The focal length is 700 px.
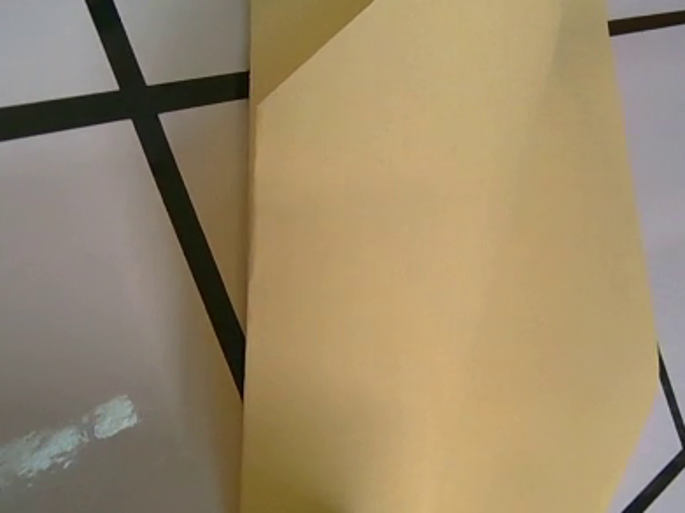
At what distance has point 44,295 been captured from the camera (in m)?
0.082

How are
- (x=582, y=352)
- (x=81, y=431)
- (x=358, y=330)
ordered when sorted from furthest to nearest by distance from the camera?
1. (x=582, y=352)
2. (x=358, y=330)
3. (x=81, y=431)

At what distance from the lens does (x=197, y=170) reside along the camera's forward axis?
0.320 feet

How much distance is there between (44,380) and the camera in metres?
0.079

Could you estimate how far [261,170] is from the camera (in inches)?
4.00

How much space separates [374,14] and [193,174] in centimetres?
4.0

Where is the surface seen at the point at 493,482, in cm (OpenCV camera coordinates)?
(2.5, 3.8, 11.4)

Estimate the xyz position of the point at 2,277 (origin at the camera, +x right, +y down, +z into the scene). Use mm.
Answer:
(-39, 2, 79)

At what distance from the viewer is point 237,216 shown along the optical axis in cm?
10.0

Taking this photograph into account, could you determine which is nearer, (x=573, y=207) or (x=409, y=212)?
(x=409, y=212)

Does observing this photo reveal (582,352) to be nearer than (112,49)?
No

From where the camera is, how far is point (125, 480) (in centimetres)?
8.2

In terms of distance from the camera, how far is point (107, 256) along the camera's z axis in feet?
0.286

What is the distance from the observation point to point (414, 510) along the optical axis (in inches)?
4.01

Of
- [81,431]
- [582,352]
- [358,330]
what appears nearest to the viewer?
[81,431]

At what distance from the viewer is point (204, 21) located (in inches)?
4.09

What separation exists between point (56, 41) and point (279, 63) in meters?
0.032

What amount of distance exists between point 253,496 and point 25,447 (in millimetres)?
30

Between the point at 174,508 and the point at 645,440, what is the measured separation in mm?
108

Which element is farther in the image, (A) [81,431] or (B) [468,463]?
(B) [468,463]

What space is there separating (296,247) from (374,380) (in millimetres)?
22

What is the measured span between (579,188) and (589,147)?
0.039ft

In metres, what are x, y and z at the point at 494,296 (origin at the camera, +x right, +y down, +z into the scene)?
(0.027, 0.007, 0.123)
